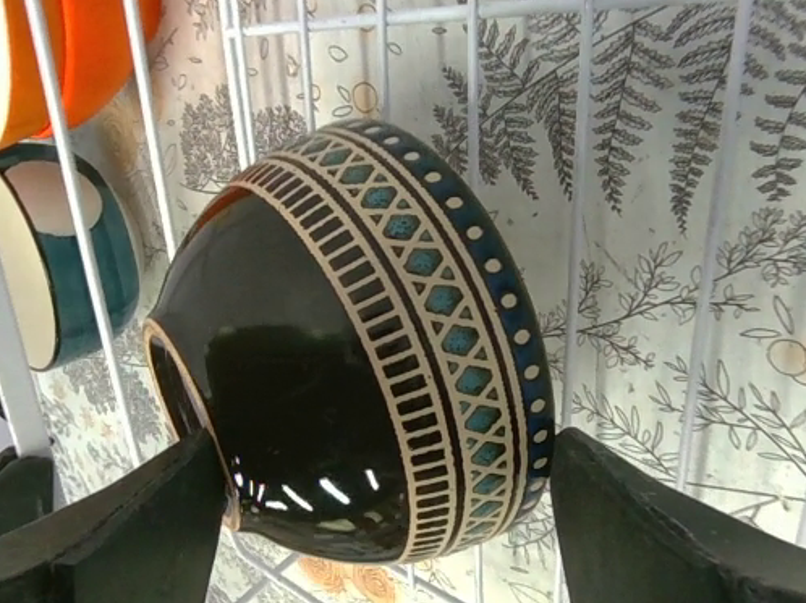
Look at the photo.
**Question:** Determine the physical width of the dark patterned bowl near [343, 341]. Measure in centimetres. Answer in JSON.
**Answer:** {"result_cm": 6.7}

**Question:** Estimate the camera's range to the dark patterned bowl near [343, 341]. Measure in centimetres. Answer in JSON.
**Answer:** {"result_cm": 12.7}

